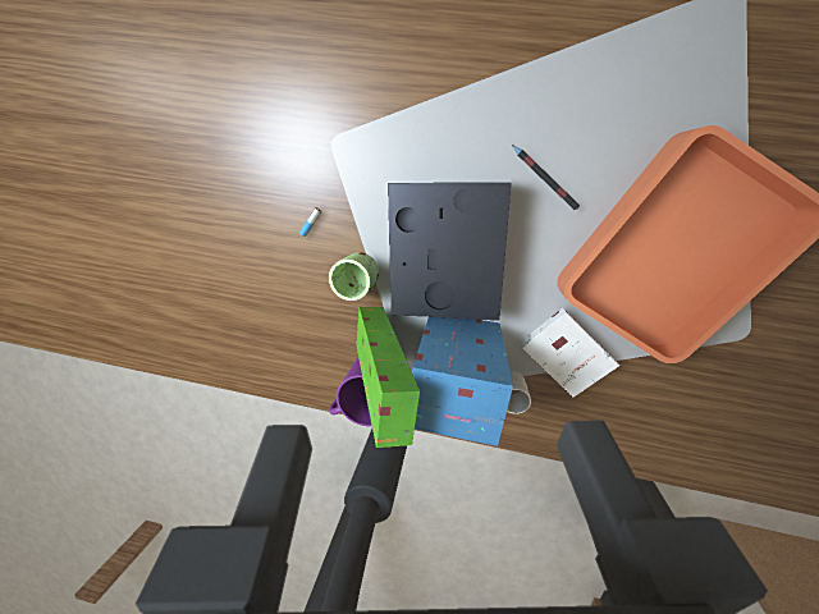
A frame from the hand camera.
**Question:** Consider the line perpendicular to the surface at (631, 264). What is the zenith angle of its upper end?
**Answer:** 0 degrees

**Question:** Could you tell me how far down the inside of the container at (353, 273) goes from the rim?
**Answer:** 0.050 m

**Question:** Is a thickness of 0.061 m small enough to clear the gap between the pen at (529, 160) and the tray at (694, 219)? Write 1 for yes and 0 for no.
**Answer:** 0

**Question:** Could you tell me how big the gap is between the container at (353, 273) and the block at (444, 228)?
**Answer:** 0.027 m

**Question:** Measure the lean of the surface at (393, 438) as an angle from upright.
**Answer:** 67 degrees

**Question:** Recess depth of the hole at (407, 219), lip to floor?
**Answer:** 0.013 m

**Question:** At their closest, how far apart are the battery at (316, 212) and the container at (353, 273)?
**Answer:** 0.064 m

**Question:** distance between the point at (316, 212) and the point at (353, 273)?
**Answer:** 0.096 m

